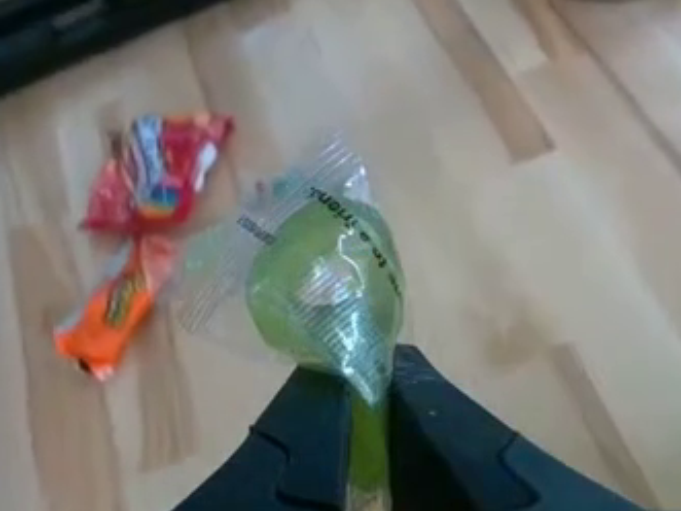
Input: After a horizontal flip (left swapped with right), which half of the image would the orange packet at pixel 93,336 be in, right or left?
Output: Right
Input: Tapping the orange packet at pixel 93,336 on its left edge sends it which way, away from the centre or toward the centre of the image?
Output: Toward the centre
